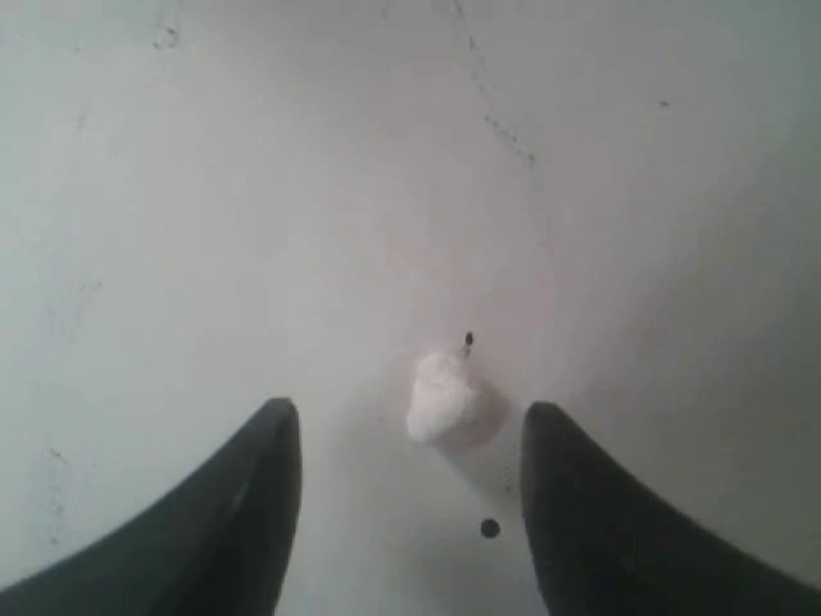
Hey, is the hand aimed at the white crumb at pixel (x=445, y=402) to within about 2cm? Return a boolean. -> true
Distance from the jaw tips to the white crumb at pixel (x=445, y=402) along the approach axis (centimeters)? -> 2
